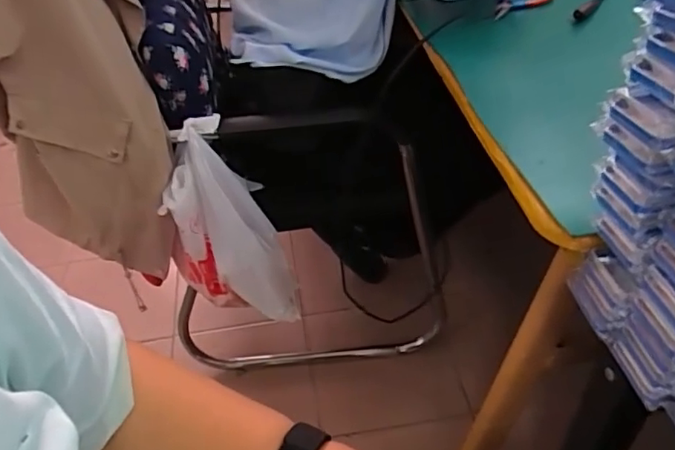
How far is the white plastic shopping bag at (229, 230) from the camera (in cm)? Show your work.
Endpoints: (188, 120), (291, 322)
True size ≈ 37.3 cm
Apparent size = √((291 - 188)² + (322 - 120)²) = 227 px
Focal length ≈ 560 px
Distance = focal length · true size / apparent size = 560 · 37.3 / 227 = 92.0 cm
